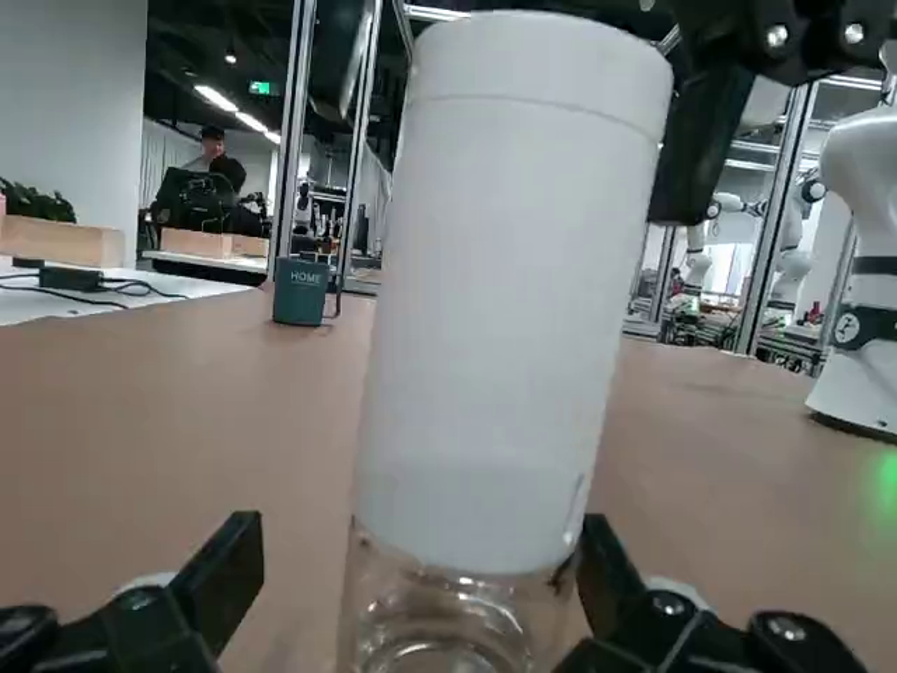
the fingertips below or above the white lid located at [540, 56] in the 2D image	Below.
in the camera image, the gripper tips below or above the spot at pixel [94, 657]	Above.
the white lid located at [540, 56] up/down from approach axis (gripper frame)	0.112m up.
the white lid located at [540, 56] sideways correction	0.026m to the right.
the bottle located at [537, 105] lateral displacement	0.026m to the right.
